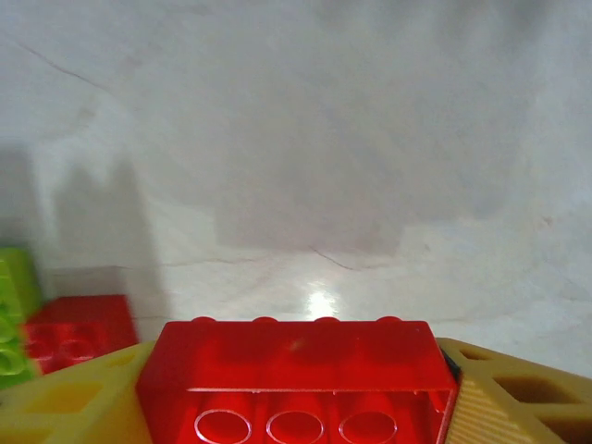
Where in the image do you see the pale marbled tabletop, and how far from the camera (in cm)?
(324, 139), 11.7 cm

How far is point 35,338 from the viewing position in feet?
0.427

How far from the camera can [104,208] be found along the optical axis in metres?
0.132

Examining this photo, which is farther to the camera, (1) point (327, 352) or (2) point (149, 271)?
(2) point (149, 271)

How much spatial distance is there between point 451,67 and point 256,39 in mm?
58

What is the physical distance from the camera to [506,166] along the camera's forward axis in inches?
4.51

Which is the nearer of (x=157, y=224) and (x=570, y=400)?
(x=570, y=400)

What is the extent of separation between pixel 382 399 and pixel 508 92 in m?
0.095

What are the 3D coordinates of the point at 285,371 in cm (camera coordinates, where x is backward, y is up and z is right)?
(-7.2, -2.9, -0.1)

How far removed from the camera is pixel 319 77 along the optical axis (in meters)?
0.110

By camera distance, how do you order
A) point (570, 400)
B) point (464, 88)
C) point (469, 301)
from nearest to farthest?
1. point (570, 400)
2. point (464, 88)
3. point (469, 301)

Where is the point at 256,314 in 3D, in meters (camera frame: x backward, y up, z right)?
(-0.141, -0.035, -0.014)

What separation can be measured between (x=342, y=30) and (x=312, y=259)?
74 millimetres

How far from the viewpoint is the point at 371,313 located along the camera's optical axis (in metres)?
0.137

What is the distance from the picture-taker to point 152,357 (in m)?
0.077

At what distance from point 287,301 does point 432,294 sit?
54 millimetres

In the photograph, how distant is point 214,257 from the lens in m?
0.134

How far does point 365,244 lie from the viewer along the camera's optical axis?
0.128 m
